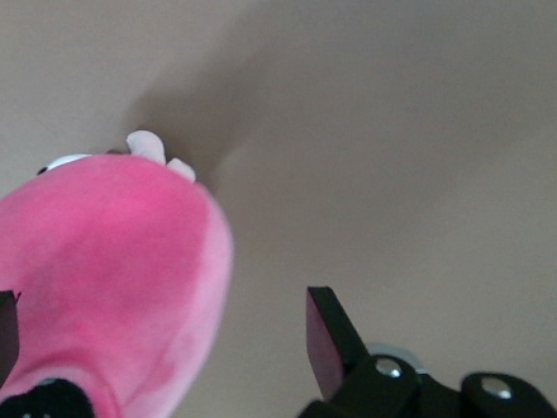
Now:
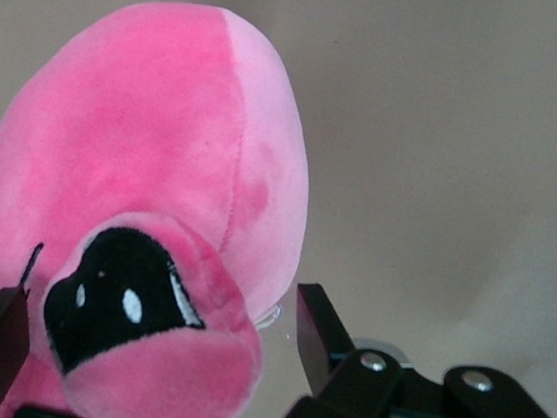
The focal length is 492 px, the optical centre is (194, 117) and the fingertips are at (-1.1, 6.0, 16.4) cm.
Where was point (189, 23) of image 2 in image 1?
[179, 210]
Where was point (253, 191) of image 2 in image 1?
[166, 369]
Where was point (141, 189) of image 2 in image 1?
[93, 341]
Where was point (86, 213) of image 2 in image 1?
[47, 340]
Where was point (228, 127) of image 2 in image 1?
[172, 318]
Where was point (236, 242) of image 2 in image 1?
[139, 401]
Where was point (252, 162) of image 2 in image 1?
[175, 348]
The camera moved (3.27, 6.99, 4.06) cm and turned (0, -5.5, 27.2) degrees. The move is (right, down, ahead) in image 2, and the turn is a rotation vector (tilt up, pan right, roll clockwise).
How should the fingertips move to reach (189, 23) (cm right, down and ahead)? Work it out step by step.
In image 1: (179, 210)
Lens distortion: small
Corrected for the turn = (179, 210) rotated by (0, 5.5, -27.2) degrees = (269, 196)
Shift in y = 196 - 23 = 173 px
Pixels from centre = 196 - 117 = 79 px
Depth = (focal length × move down - pixels from centre × move ahead) / shift = (492 × 6.99 - 79 × 4.06) / 173 = (3439.08 - 320.74) / 173 = 3118.34 / 173 = 18.0 cm
Right of the camera = (x - centre x) × depth / focal length = (189 - 194) × 18.0 / 492 = -0.2 cm
Down from the camera = (y - centre y) × depth / focal length = (23 - 117) × 18.0 / 492 = -3.4 cm
Offset = (right, down, depth) - fingertips = (-0.2, -3.4, 18.0) - (-1.1, 6.0, 16.4) = (0.9, -9.4, 1.6) cm
Would the fingertips close on that exact spot? no
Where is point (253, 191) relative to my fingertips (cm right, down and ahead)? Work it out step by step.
In image 1: (166, 369)
Lens distortion: small
Corrected for the turn = (166, 369) rotated by (0, 5.5, -27.2) degrees = (331, 345)
Shift in y = 345 - 191 = 154 px
Pixels from centre = 345 - 117 = 228 px
Depth = (focal length × move down - pixels from centre × move ahead) / shift = (492 × 6.99 - 228 × 4.06) / 154 = (3439.08 - 925.68) / 154 = 2513.4 / 154 = 16.3 cm
Right of the camera = (x - centre x) × depth / focal length = (253 - 194) × 16.3 / 492 = 2.0 cm
Down from the camera = (y - centre y) × depth / focal length = (191 - 117) × 16.3 / 492 = 2.5 cm
Offset = (right, down, depth) - fingertips = (2.0, 2.5, 16.3) - (-1.1, 6.0, 16.4) = (3.1, -3.5, -0.1) cm
Would the fingertips close on that exact spot? no
